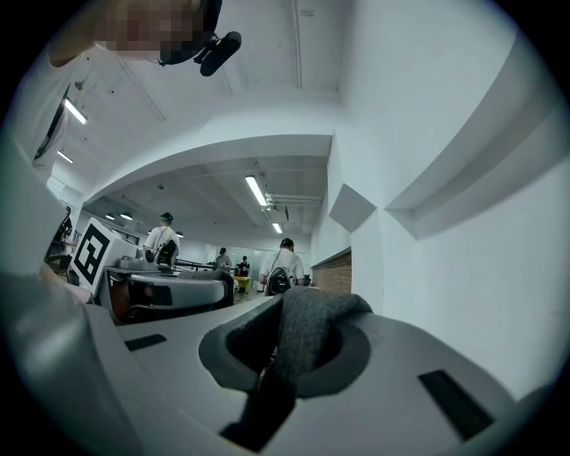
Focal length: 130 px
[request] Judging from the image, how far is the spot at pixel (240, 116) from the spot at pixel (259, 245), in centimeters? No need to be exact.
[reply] About 474cm apart.
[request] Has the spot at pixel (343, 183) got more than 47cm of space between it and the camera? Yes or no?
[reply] yes
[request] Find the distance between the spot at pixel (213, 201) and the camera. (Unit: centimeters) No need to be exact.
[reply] The depth is 441cm.
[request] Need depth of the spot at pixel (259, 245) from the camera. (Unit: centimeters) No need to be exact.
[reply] Estimated at 549cm.
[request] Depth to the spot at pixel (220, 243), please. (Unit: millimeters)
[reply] Approximately 5447mm.
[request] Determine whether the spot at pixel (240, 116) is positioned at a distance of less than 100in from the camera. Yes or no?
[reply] yes
